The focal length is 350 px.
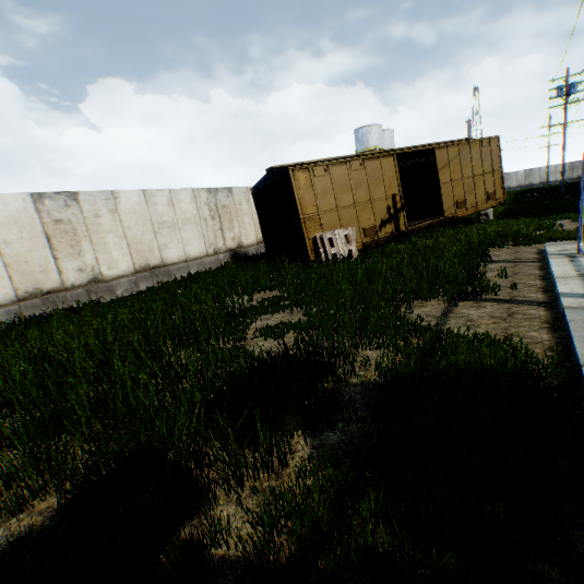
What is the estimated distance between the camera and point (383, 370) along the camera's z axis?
4.33 metres

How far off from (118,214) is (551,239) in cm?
1455

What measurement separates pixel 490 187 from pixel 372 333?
1653 centimetres

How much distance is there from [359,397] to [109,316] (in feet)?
21.0

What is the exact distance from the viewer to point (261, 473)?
9.49 feet

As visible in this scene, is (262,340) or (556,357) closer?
(556,357)

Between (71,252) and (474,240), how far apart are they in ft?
42.6

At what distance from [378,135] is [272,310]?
51016 mm

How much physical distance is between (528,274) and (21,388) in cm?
950

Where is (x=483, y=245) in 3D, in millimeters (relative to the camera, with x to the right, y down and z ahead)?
(6379, -1544, 11478)

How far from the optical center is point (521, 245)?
1126cm

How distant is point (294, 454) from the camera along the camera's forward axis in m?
2.97

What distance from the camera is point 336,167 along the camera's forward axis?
1302 centimetres

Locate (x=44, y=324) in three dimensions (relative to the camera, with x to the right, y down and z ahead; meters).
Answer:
(-6.42, 0.88, 9.32)

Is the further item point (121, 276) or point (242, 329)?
point (121, 276)

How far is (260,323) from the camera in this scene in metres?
7.26

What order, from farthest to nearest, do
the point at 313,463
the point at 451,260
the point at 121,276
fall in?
the point at 121,276, the point at 451,260, the point at 313,463

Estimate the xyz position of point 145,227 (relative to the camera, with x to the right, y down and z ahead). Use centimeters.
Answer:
(-550, -240, 1362)

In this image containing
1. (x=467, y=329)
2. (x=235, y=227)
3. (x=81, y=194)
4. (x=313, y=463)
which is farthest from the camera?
(x=235, y=227)

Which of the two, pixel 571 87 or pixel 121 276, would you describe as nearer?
pixel 121 276

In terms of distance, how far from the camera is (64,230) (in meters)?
11.3

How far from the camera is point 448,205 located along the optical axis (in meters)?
16.2

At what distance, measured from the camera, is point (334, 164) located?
42.6ft
